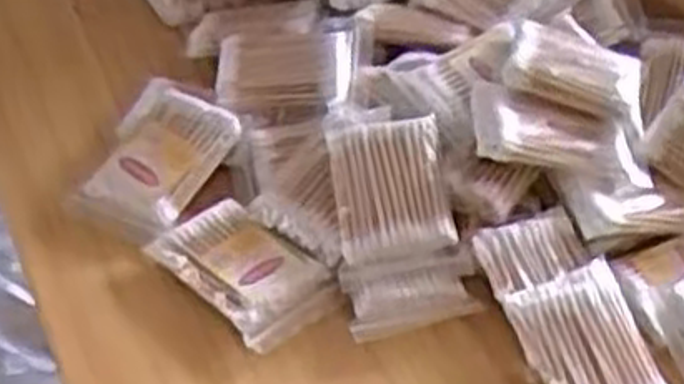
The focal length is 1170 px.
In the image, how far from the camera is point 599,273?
58.2 centimetres

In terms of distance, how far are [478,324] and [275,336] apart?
10.1 centimetres

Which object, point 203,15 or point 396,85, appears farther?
point 203,15

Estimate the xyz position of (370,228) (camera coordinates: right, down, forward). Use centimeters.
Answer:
(1.5, 1.9, 61.3)

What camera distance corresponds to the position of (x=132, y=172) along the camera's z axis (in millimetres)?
641

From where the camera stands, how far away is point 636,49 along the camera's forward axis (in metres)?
0.702

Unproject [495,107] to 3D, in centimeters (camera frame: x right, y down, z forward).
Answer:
(8.3, -4.6, 63.4)

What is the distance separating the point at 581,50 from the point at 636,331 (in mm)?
172

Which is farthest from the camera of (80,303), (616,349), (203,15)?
(203,15)

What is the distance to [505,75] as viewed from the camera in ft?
2.098

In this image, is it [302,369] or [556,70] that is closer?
[302,369]

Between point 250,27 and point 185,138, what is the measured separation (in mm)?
108

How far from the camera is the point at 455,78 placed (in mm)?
652

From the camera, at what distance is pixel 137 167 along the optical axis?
63.8cm

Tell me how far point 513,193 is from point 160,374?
0.679 ft

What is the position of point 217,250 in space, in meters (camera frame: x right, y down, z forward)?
(-0.064, 0.030, 0.614)

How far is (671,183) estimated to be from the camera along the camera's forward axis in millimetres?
634

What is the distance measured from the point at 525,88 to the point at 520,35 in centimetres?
3.7

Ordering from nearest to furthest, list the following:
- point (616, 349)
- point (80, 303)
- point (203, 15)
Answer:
point (616, 349) < point (80, 303) < point (203, 15)

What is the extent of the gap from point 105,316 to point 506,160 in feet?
0.727

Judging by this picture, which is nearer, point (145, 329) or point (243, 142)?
point (145, 329)

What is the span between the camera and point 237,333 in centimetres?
58.4

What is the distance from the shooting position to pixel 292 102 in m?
0.683
